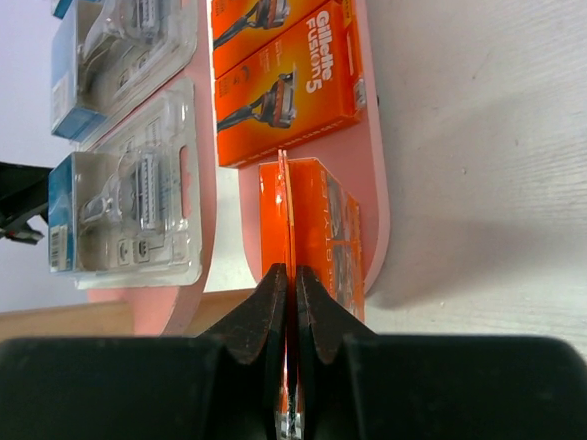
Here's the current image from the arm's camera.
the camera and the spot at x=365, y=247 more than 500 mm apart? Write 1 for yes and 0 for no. 0
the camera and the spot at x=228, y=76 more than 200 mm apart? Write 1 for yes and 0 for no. 1
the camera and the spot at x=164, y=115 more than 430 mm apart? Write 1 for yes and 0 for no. 0
